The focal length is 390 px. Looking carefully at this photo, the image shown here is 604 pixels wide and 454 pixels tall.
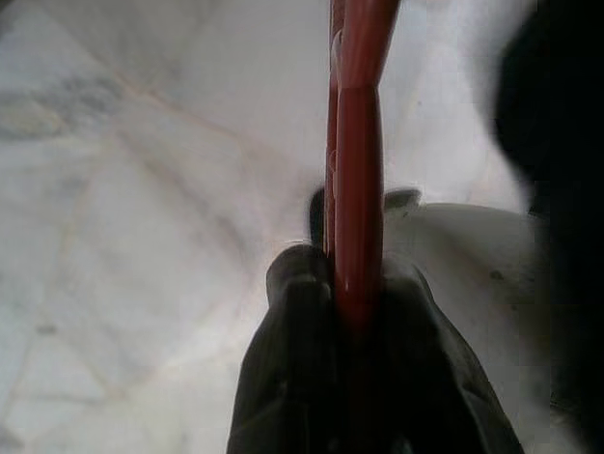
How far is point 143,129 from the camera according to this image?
61.2cm

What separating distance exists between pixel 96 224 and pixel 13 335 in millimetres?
253

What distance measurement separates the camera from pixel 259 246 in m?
0.634

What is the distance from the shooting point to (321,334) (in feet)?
0.211

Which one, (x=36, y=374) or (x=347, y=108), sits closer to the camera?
(x=347, y=108)

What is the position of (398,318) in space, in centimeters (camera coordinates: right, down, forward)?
(1.6, 1.5, 6.6)

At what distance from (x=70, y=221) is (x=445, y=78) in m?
0.633

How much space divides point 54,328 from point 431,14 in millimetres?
792

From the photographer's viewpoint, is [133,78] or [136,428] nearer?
[133,78]

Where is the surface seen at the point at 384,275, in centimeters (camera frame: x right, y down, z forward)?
(1.5, 0.9, 7.3)

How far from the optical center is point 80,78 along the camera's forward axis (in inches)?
23.76

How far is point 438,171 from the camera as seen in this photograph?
0.610 meters

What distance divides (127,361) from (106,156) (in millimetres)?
347

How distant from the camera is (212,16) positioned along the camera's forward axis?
585 millimetres

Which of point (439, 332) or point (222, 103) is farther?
point (222, 103)

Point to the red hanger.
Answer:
(357, 141)

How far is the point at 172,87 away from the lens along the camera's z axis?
23.67 inches

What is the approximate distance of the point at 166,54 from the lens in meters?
0.594
